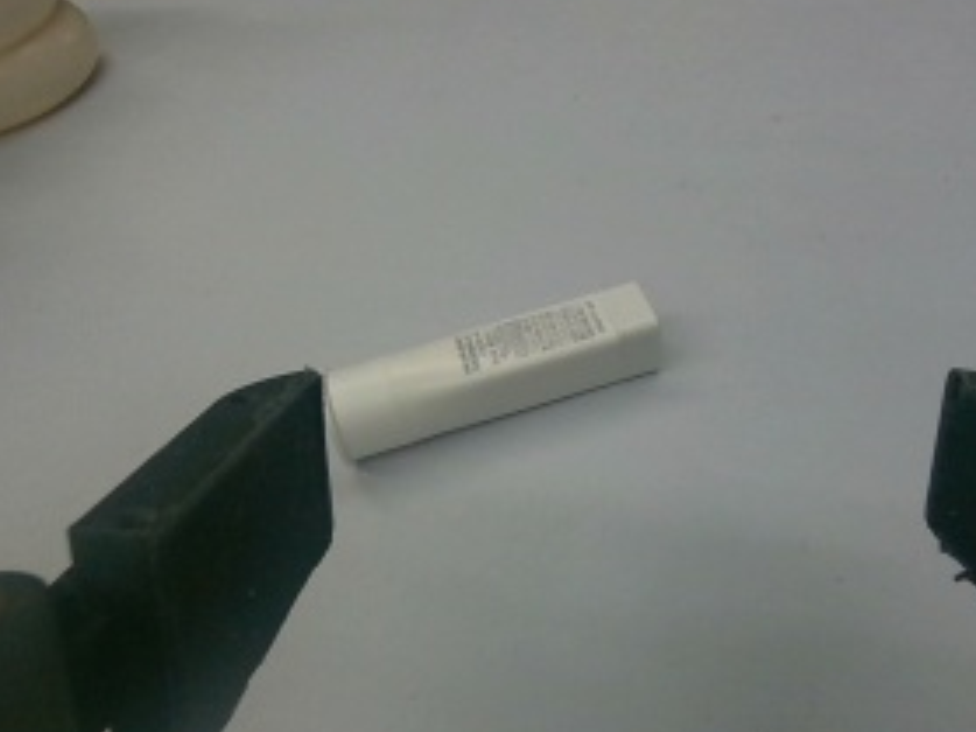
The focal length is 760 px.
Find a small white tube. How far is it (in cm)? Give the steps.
Position in the image: (501, 366)
Opposite edges: (482, 328), (508, 416)
Apparent size = sqrt((508 - 482)^2 + (416 - 328)^2) = 92 px
Actual size ≈ 2.4 cm
Depth = focal length * actual size / apparent size = 760 * 2.4 / 92 = 19.8 cm
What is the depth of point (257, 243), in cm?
27.6
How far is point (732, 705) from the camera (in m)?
0.153
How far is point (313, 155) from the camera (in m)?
0.309
